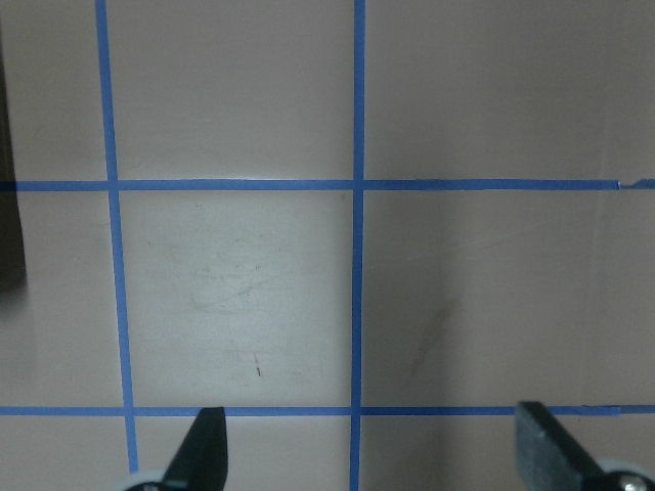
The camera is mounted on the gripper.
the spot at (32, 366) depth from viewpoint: 19.4 inches
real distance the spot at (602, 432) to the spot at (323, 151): 16.6 inches
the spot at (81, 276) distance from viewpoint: 18.8 inches
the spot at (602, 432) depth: 20.0 inches
